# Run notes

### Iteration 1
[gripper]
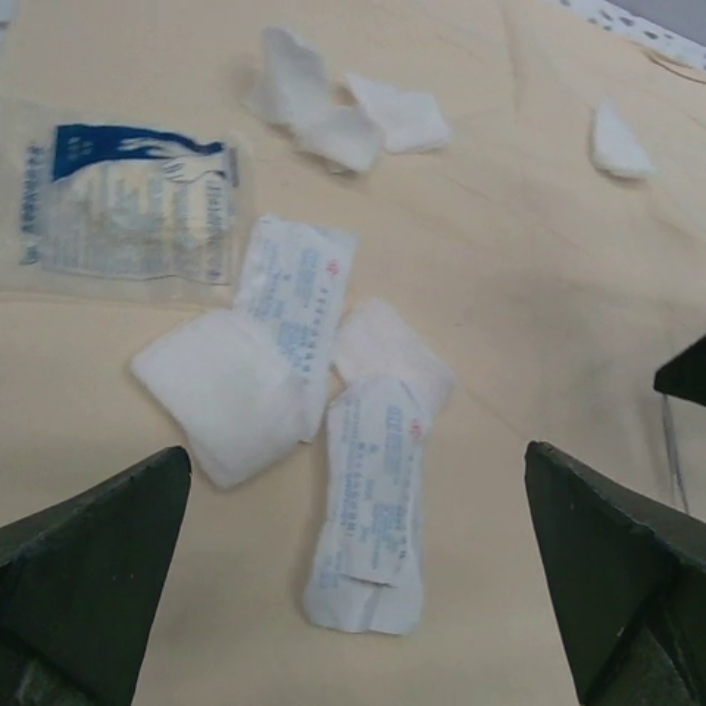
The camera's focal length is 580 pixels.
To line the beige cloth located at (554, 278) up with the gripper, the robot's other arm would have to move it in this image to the left.
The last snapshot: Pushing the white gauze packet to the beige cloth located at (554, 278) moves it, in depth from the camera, farther

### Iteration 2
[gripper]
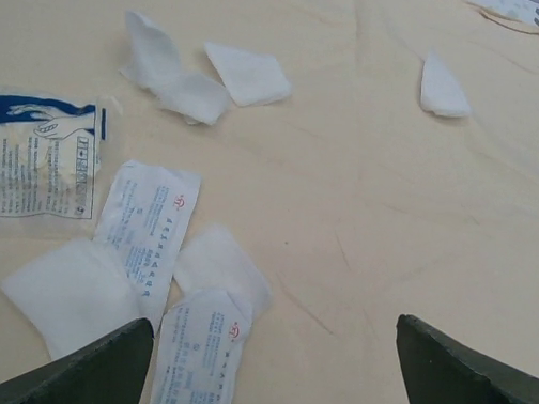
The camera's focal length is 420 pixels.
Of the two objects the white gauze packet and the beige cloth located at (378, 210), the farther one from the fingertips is the beige cloth.
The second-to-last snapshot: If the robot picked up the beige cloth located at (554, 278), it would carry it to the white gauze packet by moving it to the left in the frame.
